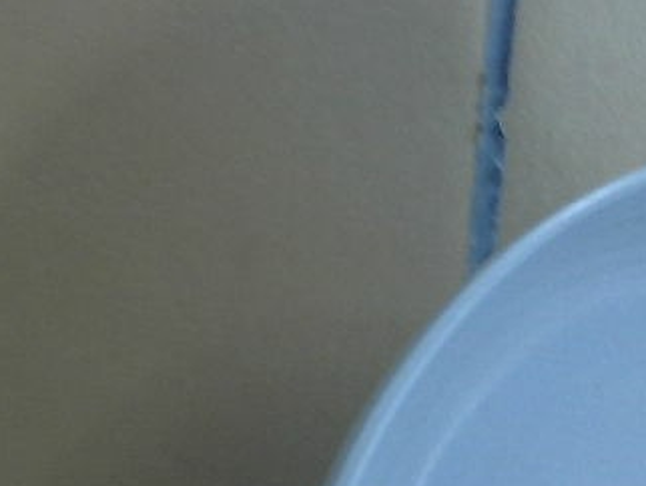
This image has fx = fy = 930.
What is the distance between the camera and the pale-blue plate at pixel 604,470? Roughly is fine.
=> 20 cm
Give the depth of the spot at pixel 562,408 relative to the camera. Roughly is fine.
=> 19 cm
depth from camera for the spot at pixel 317,306
Roughly is fine.
=> 23 cm
For this image, determine the depth of the spot at pixel 237,175. Roughly is fine.
=> 21 cm
Could you estimate how far the spot at pixel 556,272 is from the camera? Roughly is fine.
=> 19 cm
